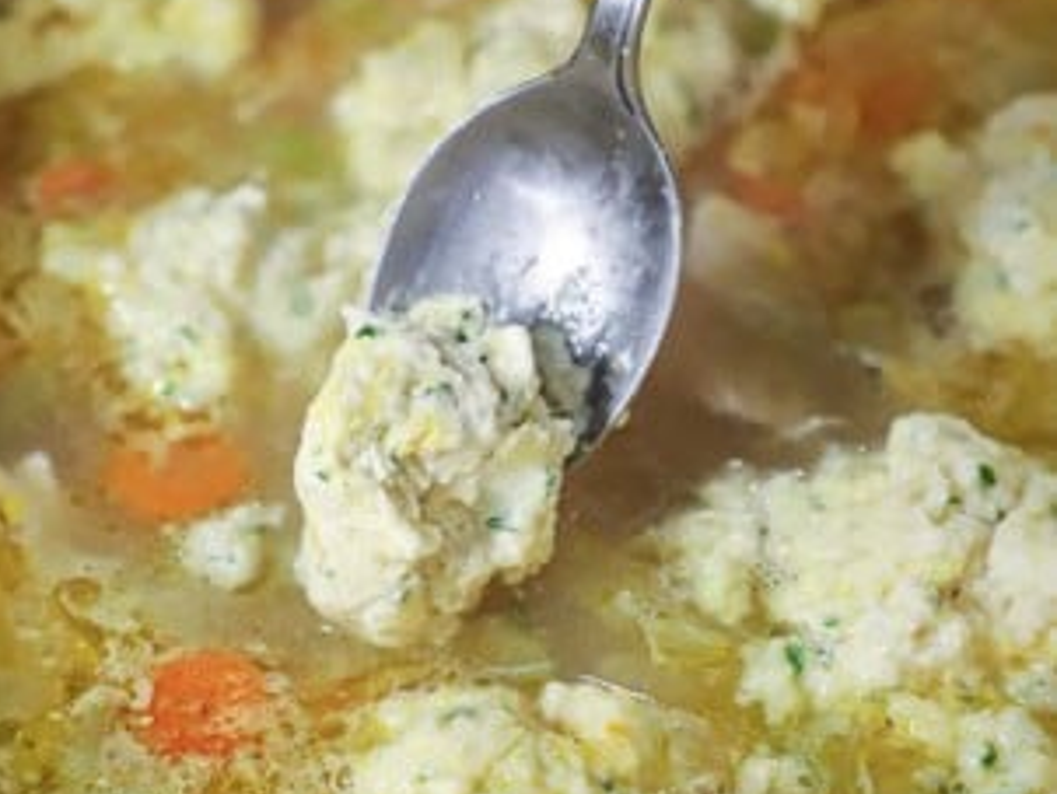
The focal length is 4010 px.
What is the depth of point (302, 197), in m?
0.469
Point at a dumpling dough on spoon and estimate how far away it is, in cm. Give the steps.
Position in the image: (428, 470)
Edges: (369, 638), (484, 309)
Apparent size = √((484 - 369)² + (638 - 309)²) = 349 px
Real size ≈ 3.6 cm
Depth = focal length · real size / apparent size = 4010 · 3.6 / 349 = 41.4 cm
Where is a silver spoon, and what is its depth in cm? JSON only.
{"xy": [589, 124], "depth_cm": 43.9}
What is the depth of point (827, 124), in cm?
47.7
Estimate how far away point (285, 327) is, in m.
0.448
